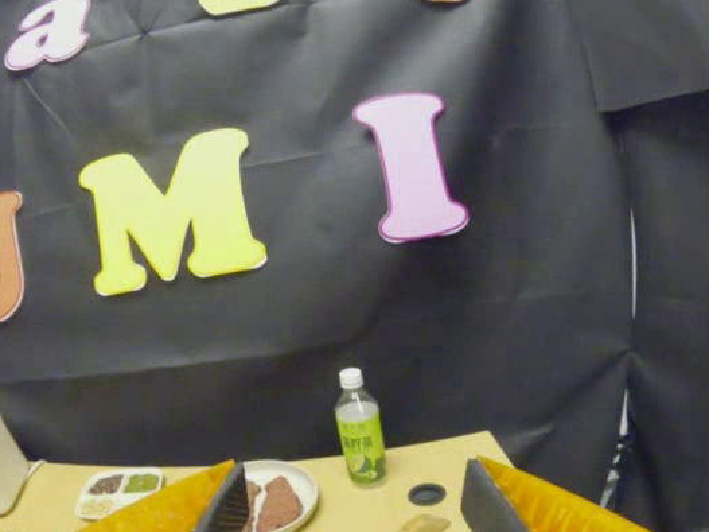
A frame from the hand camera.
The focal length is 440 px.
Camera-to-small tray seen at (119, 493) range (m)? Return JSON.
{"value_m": 0.56}
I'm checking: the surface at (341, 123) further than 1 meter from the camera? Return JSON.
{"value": false}
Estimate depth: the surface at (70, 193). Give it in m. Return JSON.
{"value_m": 0.72}
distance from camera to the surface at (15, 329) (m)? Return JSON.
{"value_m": 0.71}
